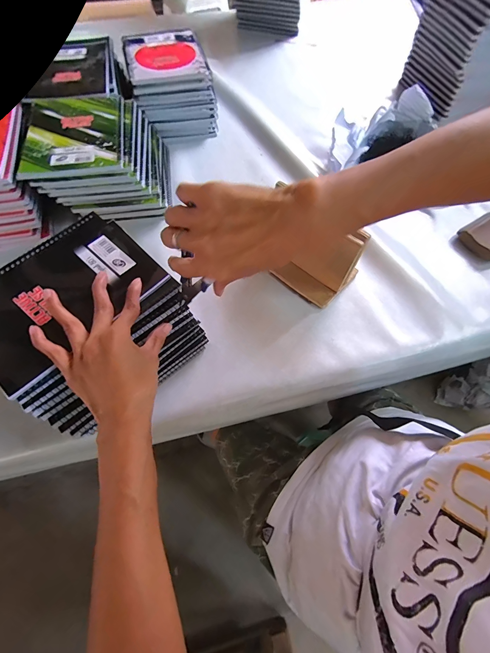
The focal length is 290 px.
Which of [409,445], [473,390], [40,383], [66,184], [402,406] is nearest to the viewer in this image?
[40,383]

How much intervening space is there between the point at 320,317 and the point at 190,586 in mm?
1083

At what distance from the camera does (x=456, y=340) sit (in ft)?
1.386

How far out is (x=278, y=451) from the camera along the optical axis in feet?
1.735

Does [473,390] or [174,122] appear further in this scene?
[473,390]

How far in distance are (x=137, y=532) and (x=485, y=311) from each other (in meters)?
0.539

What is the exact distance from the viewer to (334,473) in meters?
0.388

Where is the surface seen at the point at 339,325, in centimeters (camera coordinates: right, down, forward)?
(14.4, -0.2, 43.7)

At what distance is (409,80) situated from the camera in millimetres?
728

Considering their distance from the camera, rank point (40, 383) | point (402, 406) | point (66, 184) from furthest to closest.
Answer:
point (402, 406) > point (66, 184) > point (40, 383)

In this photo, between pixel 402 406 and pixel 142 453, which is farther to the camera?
pixel 402 406

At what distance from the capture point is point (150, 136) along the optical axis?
54.8cm

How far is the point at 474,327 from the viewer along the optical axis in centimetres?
44.1

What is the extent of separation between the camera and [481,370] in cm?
107.7

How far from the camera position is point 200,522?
1.081 meters

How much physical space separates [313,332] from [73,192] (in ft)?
1.450

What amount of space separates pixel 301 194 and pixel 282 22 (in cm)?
107.4

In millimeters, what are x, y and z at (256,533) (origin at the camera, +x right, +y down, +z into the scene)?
(18, 329, 455)

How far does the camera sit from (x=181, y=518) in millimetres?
1077

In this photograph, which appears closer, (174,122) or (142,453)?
(142,453)

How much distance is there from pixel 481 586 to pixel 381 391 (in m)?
0.434

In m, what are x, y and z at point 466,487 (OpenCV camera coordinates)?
(0.161, 0.117, 0.207)

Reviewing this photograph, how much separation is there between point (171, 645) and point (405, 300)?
0.481 m
